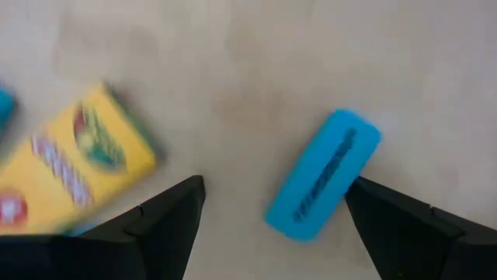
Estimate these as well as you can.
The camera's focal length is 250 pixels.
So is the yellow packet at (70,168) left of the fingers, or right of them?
left
